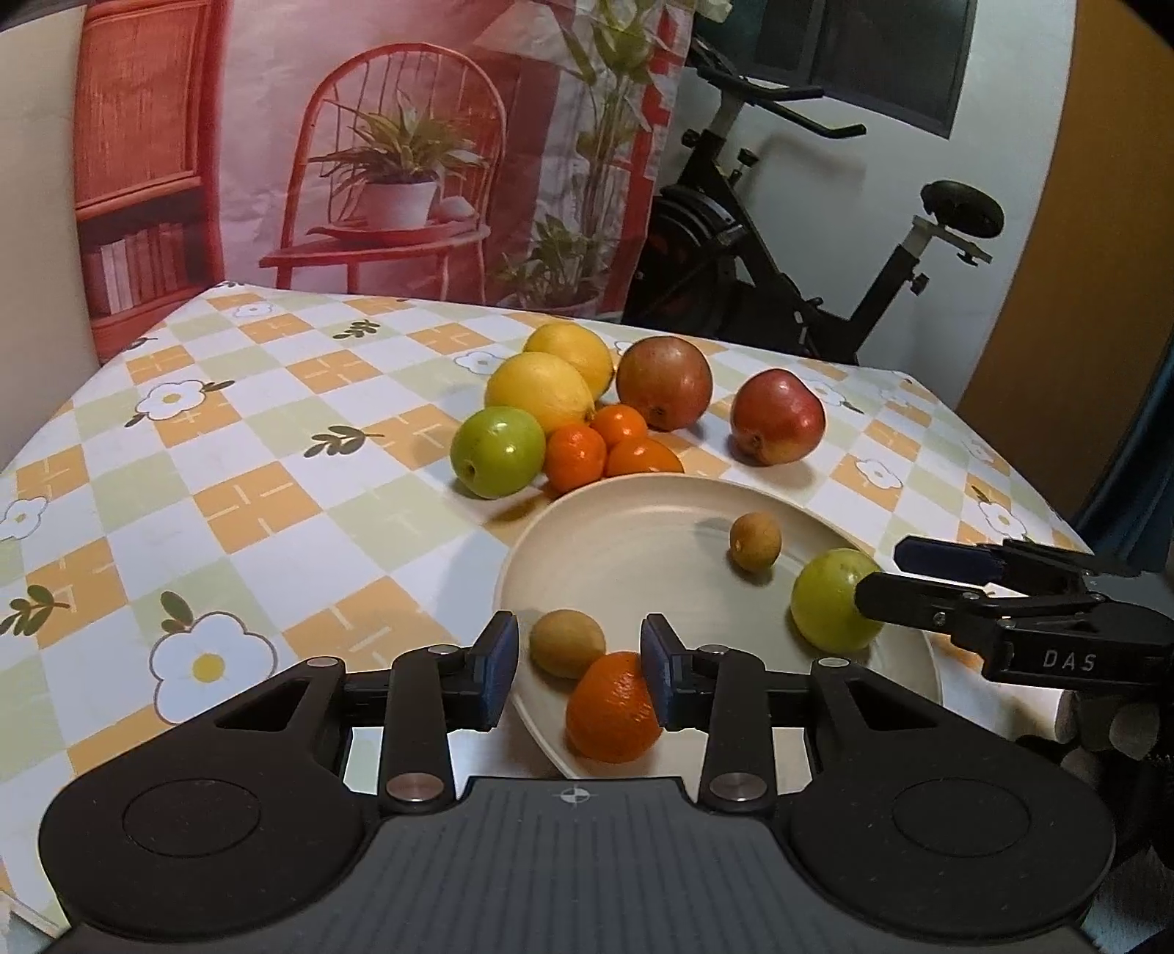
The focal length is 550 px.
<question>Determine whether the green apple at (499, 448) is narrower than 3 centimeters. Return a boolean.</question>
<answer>False</answer>
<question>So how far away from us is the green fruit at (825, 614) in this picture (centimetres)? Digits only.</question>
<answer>21.7</answer>
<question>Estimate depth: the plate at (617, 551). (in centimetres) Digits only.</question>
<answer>25.9</answer>
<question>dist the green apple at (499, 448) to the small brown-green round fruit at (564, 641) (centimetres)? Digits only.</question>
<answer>10.9</answer>
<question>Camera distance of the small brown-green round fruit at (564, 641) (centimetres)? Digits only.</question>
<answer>18.9</answer>
